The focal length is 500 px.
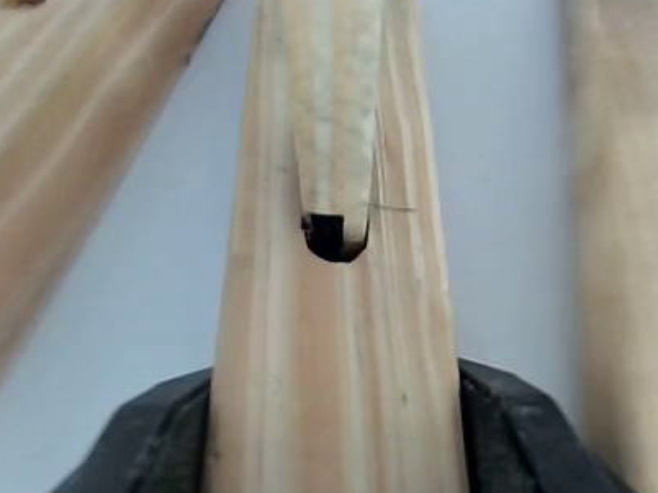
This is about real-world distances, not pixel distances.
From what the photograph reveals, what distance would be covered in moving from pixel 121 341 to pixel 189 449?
49 millimetres

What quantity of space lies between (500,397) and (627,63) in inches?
3.68

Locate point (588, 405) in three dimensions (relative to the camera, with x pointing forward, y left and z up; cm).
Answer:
(9.3, -5.2, -3.1)

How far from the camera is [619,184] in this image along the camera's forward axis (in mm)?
103

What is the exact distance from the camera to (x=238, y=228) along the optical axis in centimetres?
9.8

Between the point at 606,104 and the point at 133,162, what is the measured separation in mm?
123

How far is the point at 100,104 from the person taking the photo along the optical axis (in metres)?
0.141

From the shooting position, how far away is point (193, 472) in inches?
2.85

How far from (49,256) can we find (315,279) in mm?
74

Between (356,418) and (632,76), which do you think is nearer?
(356,418)

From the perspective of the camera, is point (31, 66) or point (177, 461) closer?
point (177, 461)

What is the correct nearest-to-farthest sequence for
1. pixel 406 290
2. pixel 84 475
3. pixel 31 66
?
1. pixel 84 475
2. pixel 406 290
3. pixel 31 66

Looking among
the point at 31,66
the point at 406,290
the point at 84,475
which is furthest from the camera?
the point at 31,66

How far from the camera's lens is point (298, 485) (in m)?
0.072

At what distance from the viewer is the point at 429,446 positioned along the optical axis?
7.4cm

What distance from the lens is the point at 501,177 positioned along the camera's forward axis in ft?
0.427

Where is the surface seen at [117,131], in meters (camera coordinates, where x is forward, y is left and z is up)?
(0.146, 0.058, 0.031)

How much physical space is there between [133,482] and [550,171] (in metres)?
0.118

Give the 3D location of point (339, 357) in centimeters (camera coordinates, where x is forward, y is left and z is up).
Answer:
(8.2, -0.2, -1.9)

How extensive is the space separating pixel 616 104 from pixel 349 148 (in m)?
0.067

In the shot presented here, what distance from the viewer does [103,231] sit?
13.4 centimetres

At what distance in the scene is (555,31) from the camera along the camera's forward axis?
6.26 inches

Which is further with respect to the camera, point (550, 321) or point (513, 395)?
point (550, 321)
